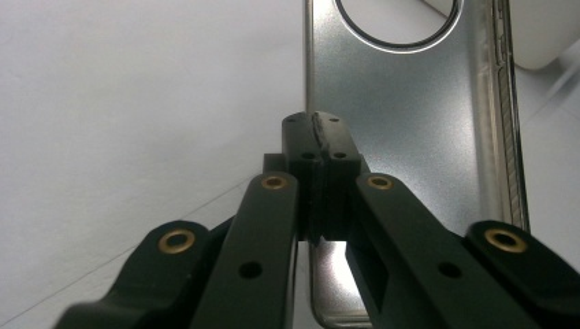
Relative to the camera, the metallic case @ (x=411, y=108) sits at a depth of 129 mm.
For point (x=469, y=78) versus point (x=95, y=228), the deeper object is point (x=95, y=228).
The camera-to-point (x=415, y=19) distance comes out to 325 mm.
